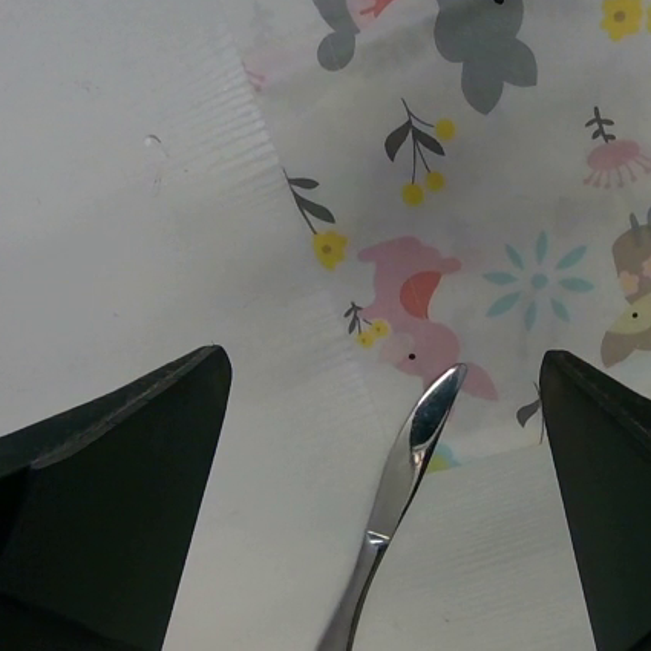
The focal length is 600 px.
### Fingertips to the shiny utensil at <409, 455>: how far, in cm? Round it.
12 cm

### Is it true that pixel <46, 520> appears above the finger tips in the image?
no

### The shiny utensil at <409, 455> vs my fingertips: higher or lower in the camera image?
lower

